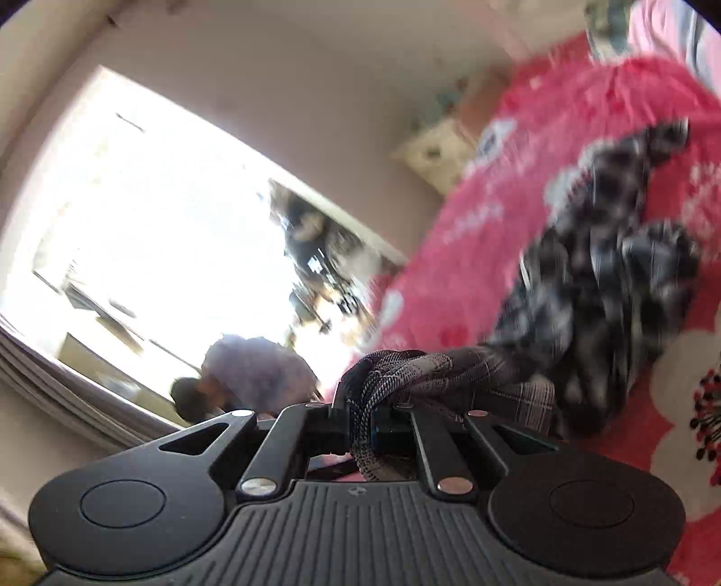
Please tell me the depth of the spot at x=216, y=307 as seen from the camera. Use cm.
About 297.9 centimeters.
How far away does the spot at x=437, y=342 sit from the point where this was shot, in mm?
Roughly 557 millimeters from the viewpoint.
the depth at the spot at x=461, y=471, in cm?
I'd say 6.0 centimeters.
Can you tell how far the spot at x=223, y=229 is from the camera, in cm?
Its depth is about 281.4 centimeters.
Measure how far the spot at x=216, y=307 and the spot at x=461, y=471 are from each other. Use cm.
Close to 322.0 centimeters.
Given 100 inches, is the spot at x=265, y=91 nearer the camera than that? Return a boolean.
true
